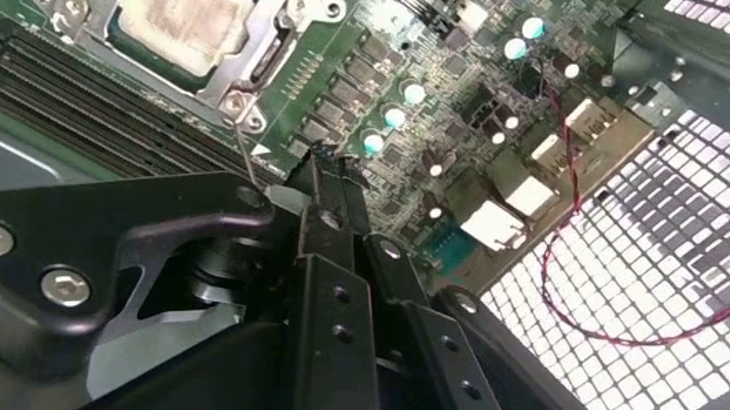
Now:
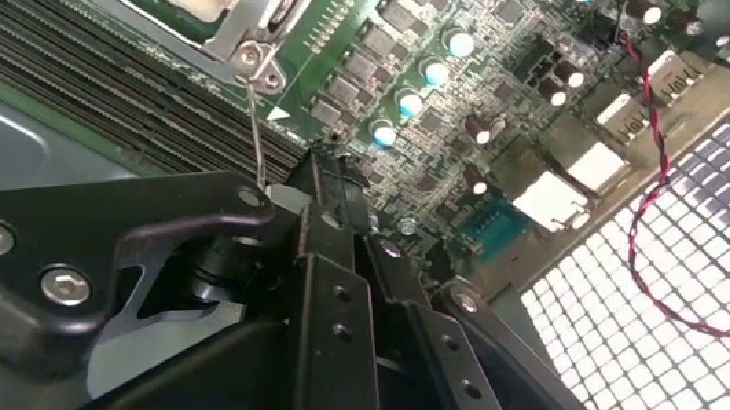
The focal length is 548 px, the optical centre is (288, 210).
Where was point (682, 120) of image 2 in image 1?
[599, 157]
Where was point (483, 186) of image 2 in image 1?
[438, 211]
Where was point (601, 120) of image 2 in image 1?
[535, 156]
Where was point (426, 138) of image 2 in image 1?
[389, 169]
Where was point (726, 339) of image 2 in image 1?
[618, 341]
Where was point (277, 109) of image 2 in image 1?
[259, 146]
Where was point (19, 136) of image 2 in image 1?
[38, 170]
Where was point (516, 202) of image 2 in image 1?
[463, 226]
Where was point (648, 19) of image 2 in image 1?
[568, 74]
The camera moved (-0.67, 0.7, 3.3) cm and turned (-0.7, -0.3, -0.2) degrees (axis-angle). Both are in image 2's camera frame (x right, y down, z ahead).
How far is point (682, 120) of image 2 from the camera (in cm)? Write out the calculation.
Match in image 1: (599, 157)
Lens distortion: small
Corrected for the turn = (599, 157) rotated by (0.7, 0.3, 0.2) degrees = (603, 151)
Shift in x = 603 - 682 = -79 px
Pixels from centre = 603 - 288 = 315 px
Depth = (focal length * move right - pixels from centre * move ahead) / shift = (548 * (-0.67) - 315 * 3.3) / (-79) = (-367.16 - 1039.5) / (-79) = -1406.66 / (-79) = 17.8 cm
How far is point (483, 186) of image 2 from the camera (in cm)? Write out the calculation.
Match in image 1: (438, 211)
Lens distortion: small
Corrected for the turn = (438, 211) rotated by (0.7, 0.3, 0.2) degrees = (441, 205)
Shift in x = 441 - 483 = -42 px
Pixels from centre = 441 - 288 = 153 px
Depth = (focal length * move right - pixels from centre * move ahead) / shift = (548 * (-0.67) - 153 * 3.3) / (-42) = (-367.16 - 504.9) / (-42) = -872.06 / (-42) = 20.8 cm
